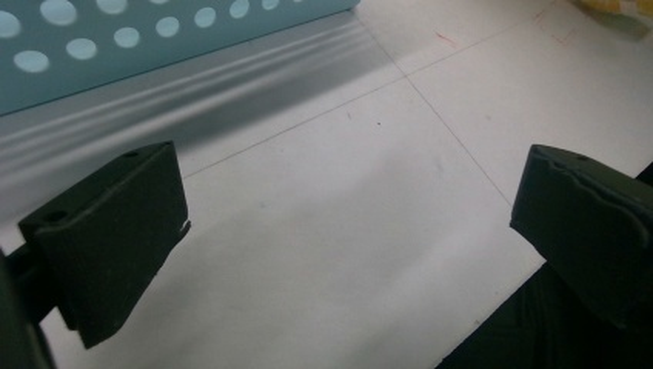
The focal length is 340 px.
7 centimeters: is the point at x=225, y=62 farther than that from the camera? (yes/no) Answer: Yes
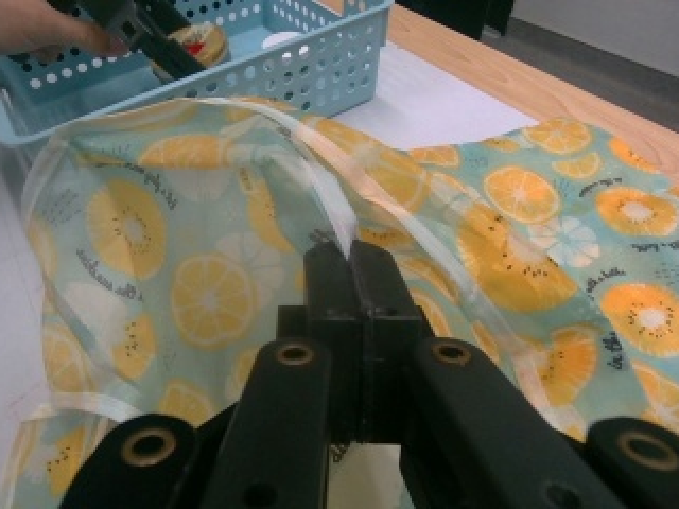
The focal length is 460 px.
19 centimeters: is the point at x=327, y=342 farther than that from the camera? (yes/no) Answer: No
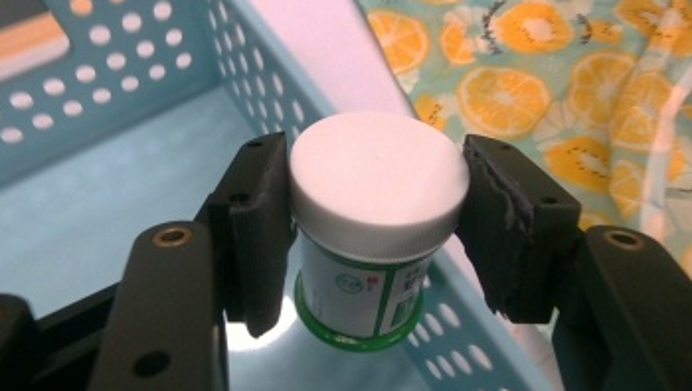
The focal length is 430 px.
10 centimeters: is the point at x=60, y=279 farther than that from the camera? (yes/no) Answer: Yes
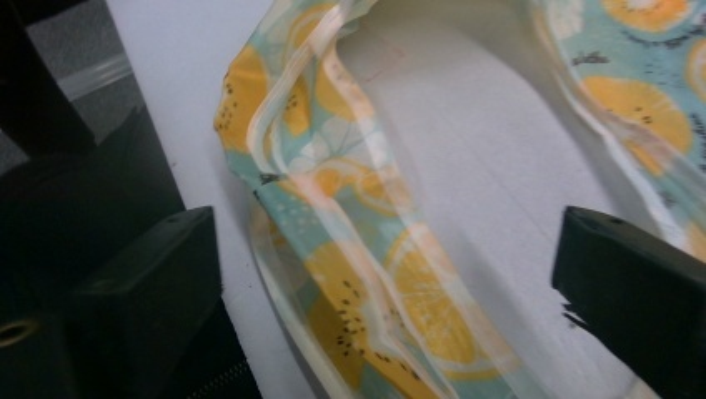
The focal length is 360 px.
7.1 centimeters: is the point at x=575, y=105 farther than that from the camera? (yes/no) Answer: Yes
